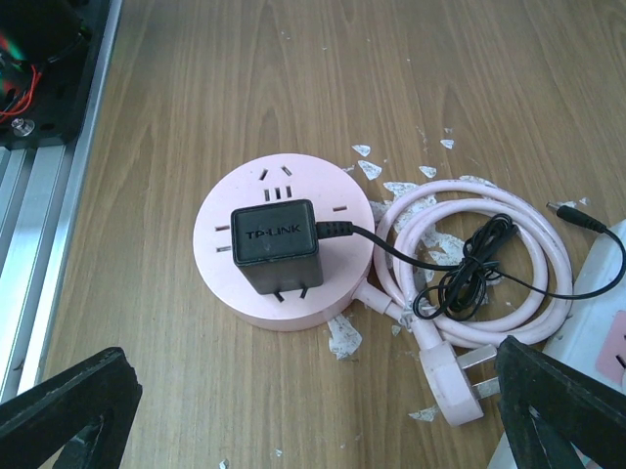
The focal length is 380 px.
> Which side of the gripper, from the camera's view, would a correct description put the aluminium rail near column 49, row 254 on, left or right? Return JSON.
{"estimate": "left"}
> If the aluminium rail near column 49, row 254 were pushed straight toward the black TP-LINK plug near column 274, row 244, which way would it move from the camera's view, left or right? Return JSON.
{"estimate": "right"}
